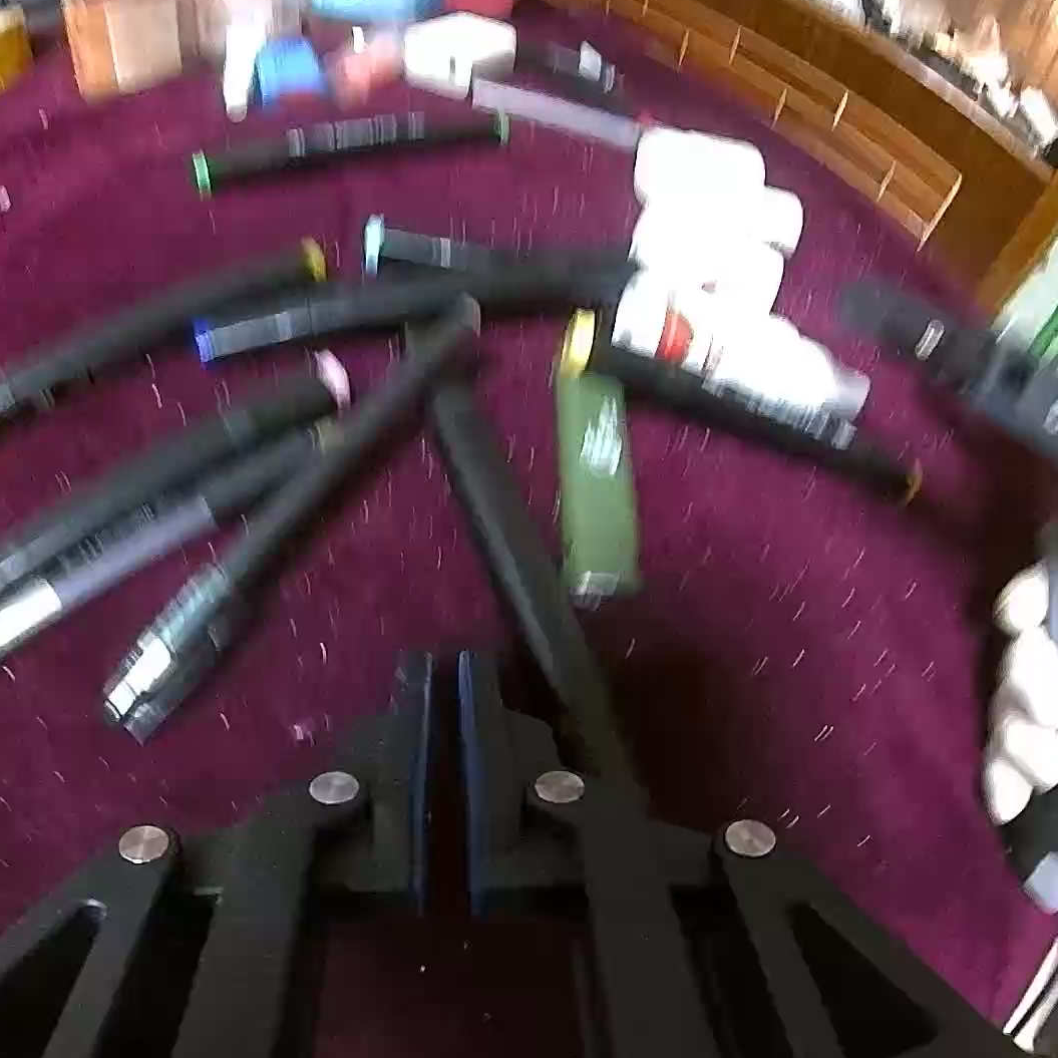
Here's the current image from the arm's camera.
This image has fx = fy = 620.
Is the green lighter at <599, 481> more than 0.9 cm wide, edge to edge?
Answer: Yes
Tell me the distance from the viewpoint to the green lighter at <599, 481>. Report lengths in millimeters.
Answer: Approximately 160 mm.
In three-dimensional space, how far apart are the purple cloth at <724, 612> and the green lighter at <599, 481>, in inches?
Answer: 2 in or so.
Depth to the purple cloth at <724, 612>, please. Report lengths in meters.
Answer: Depth: 0.16 m.
